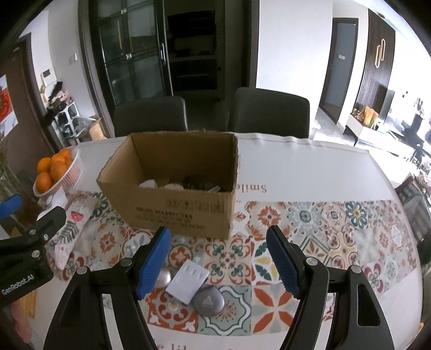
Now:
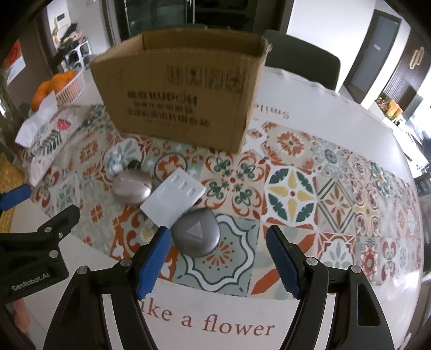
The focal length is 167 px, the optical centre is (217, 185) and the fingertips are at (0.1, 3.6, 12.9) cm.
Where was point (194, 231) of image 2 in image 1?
[207, 302]
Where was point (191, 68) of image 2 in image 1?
[184, 201]
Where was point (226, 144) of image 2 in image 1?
[218, 235]
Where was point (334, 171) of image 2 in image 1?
[308, 229]
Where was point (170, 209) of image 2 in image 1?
[187, 290]
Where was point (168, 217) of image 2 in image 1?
[187, 295]
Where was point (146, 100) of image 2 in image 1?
[152, 213]
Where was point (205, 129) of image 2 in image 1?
[201, 229]
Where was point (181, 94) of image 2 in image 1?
[180, 213]
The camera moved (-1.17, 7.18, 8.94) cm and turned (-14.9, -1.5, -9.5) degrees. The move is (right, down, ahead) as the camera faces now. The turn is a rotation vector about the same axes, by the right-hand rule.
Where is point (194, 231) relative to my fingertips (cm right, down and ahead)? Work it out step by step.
In image 1: (207, 302)
Lens distortion: too large to triangulate
Estimated depth ≈ 17.3 cm
Right of the camera ≈ -2.5 cm
Down from the camera ≈ 5.0 cm
Offset = (right, down, depth) - fingertips = (-2.5, 5.0, 17.3) - (0.1, 3.6, 12.9) = (-2.6, 1.4, 4.4) cm
Between the fingers? no
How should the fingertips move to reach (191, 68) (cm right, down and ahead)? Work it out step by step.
In image 1: (184, 201)
Lens distortion: too large to triangulate
Estimated depth ≈ 13.4 cm
Right of the camera ≈ -2.7 cm
Down from the camera ≈ -11.6 cm
Offset = (right, down, depth) - fingertips = (-2.7, -11.6, 13.4) - (0.1, 3.6, 12.9) = (-2.8, -15.2, 0.5) cm
Between the fingers? no
